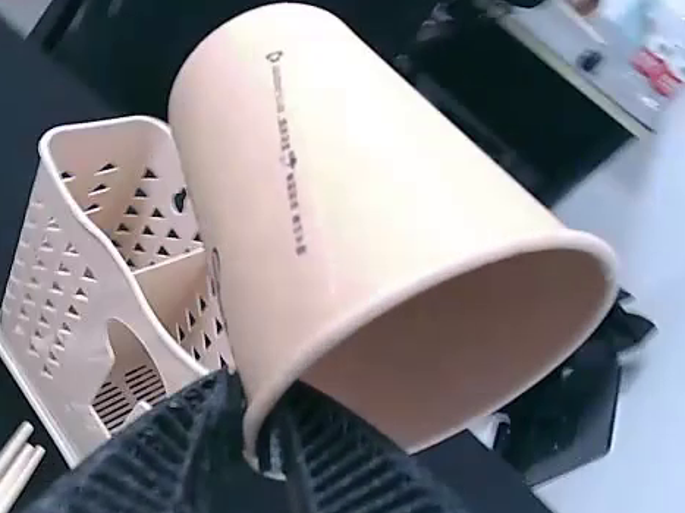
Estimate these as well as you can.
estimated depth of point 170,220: 46.0 centimetres.
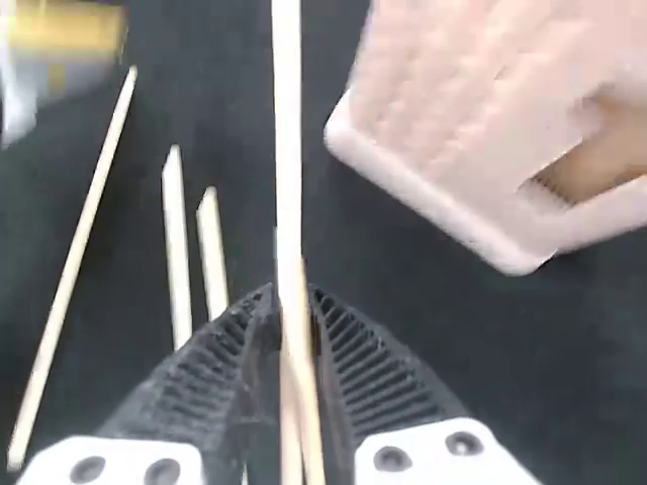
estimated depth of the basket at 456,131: 20.6 centimetres.
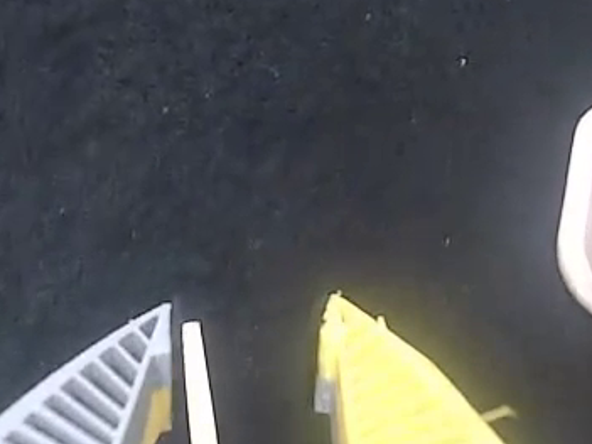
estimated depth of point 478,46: 24.7 centimetres.
